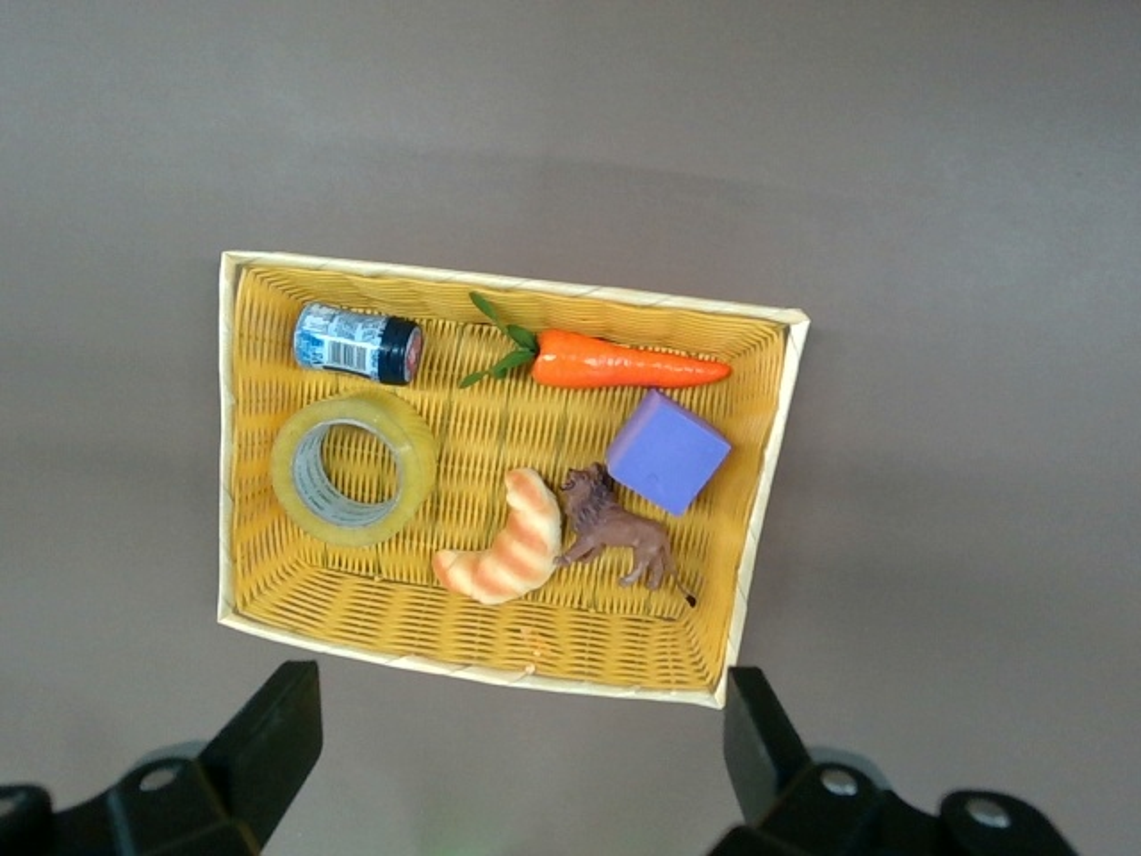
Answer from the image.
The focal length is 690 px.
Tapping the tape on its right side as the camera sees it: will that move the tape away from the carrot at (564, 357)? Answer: yes
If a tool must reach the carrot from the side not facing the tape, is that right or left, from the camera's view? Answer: right
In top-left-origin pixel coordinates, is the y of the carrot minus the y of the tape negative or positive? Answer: negative
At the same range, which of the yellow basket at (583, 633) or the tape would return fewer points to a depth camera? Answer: the tape
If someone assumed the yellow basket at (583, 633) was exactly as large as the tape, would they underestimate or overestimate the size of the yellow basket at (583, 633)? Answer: underestimate
